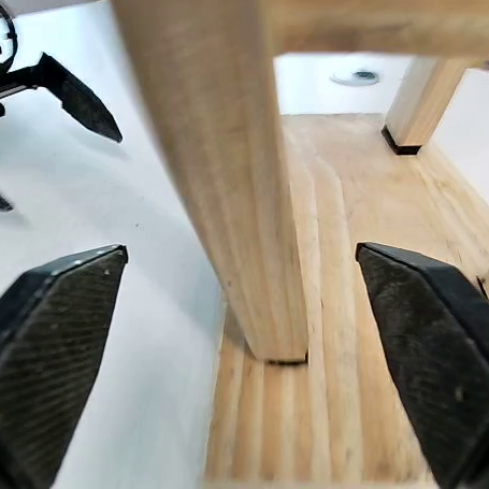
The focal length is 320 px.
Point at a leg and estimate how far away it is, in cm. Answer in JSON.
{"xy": [431, 81], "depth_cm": 22.2}
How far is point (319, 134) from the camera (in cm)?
28.2
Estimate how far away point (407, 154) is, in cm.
25.8
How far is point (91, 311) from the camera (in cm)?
7.8
